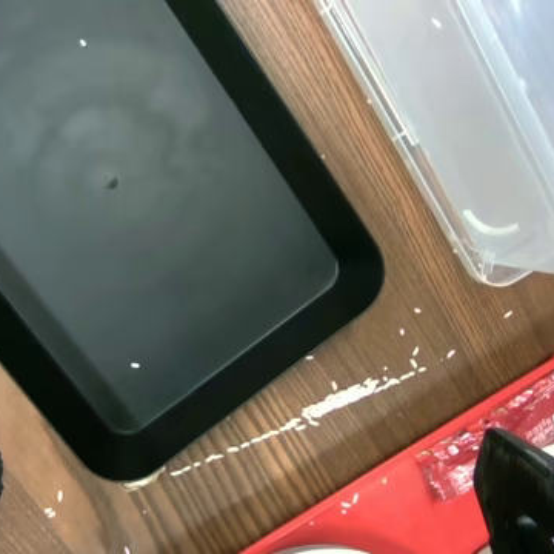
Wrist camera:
* **fingertip plane to the red wrapper:** 18.7 centimeters.
* **horizontal and vertical gripper correction for the black tray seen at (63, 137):** Left by 9.6 centimeters and up by 2.1 centimeters.
* **forward gap from the gripper tips along the gripper's pointing direction to the black tray:** 20.9 centimeters.
* **lateral correction for the red wrapper:** Right.
